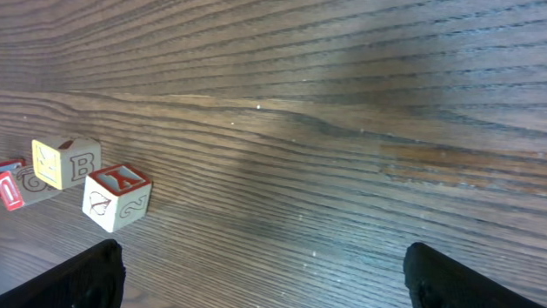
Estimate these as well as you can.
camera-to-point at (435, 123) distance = 0.119 m.
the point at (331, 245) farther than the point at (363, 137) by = 0.020 m.
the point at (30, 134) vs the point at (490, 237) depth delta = 0.126 m.
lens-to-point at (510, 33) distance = 0.103 m.
